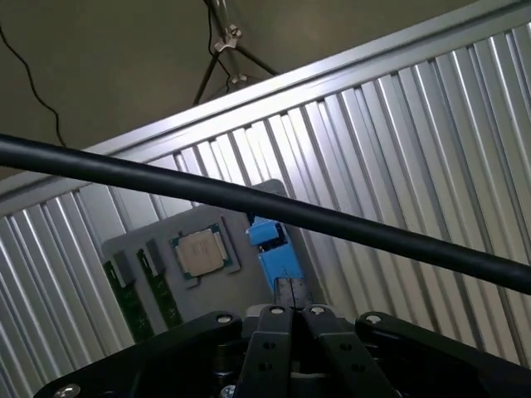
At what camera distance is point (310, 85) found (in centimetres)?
34.0

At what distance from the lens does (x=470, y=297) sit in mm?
354

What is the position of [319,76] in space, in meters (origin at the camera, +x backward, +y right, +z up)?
(-0.339, 0.057, 0.131)

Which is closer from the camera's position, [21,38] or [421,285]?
[421,285]

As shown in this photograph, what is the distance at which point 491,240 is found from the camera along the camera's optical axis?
1.146 feet

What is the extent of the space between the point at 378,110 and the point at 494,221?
0.174 meters

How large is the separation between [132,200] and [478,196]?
0.370m

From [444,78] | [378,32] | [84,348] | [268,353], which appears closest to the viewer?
[268,353]

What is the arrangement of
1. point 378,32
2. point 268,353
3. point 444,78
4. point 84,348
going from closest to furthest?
point 268,353
point 444,78
point 84,348
point 378,32

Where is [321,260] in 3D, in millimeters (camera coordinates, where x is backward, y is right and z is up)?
(-353, 61, -63)

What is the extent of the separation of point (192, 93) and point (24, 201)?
3.026ft

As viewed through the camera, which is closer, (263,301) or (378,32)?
(263,301)

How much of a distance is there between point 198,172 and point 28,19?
1342 millimetres

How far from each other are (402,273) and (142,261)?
274 mm

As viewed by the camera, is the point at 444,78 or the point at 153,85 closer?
the point at 444,78

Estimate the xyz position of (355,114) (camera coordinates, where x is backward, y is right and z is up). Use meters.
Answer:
(-0.341, 0.094, 0.093)

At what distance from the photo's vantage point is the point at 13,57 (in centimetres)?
120.3

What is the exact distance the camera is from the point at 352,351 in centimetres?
8.4

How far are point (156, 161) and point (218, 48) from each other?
0.548 metres

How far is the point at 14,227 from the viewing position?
1.167ft

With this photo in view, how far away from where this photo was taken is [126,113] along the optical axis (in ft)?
3.904

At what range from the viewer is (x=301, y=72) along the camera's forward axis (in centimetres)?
33.7

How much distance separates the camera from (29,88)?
3.945 ft
